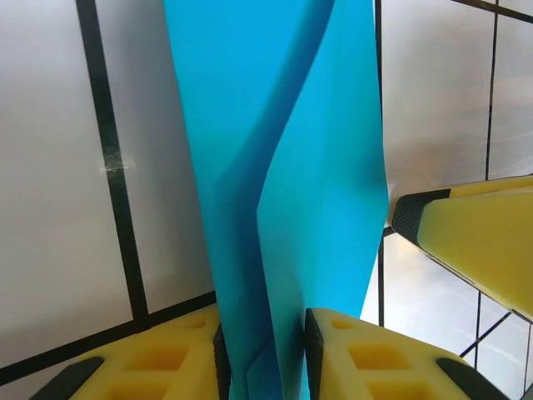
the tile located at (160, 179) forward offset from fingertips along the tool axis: 0.9 cm
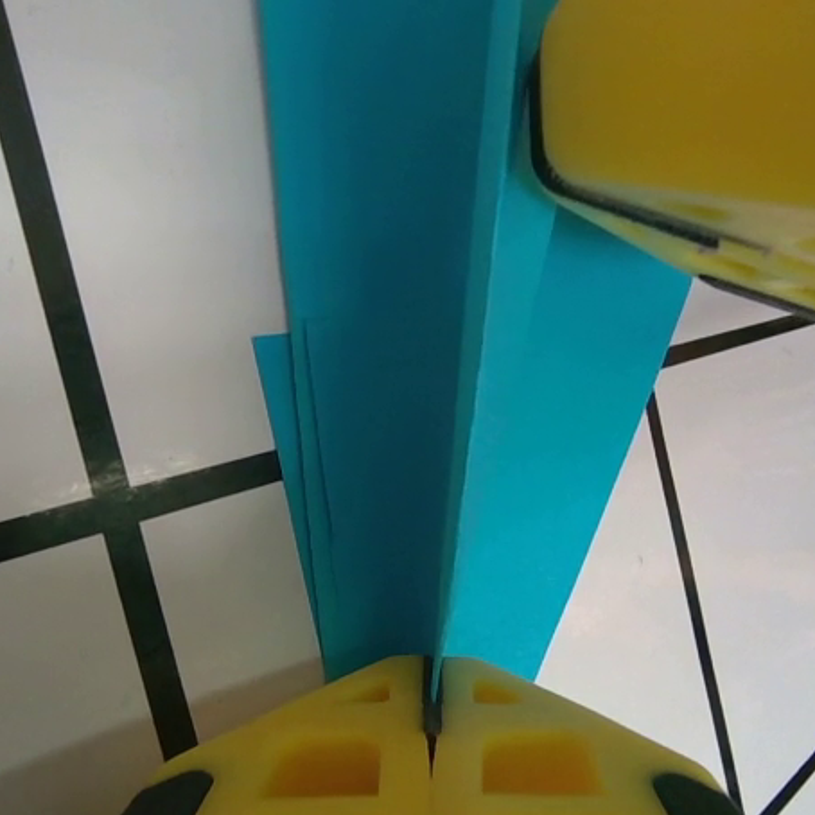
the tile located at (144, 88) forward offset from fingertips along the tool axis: 2.5 cm
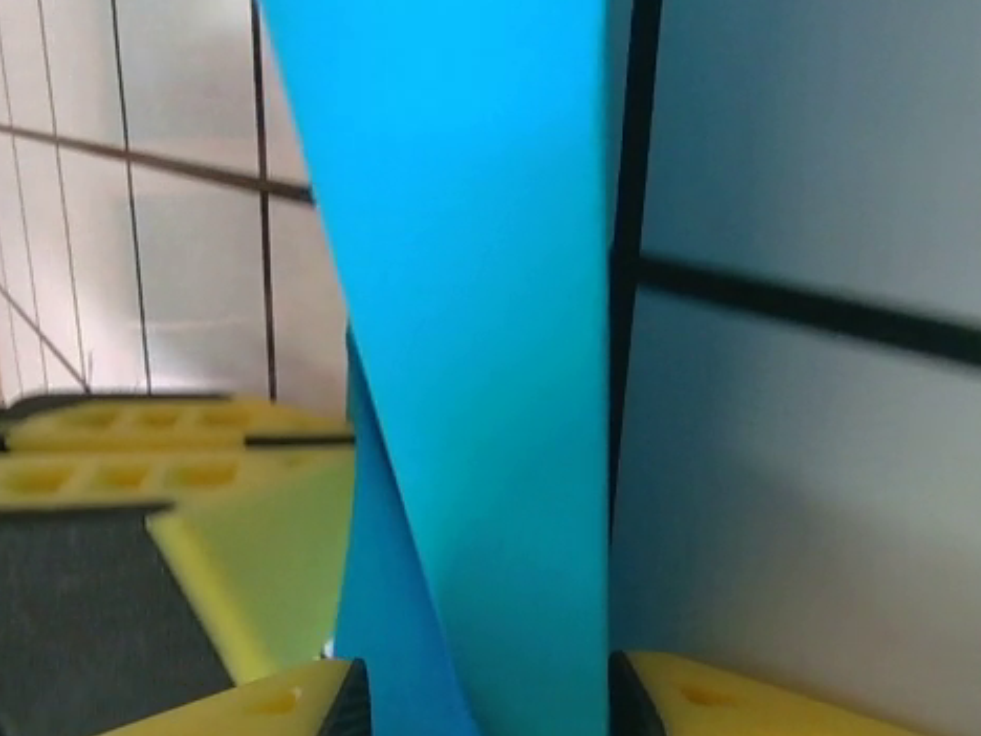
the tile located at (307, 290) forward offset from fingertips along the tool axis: 8.4 cm
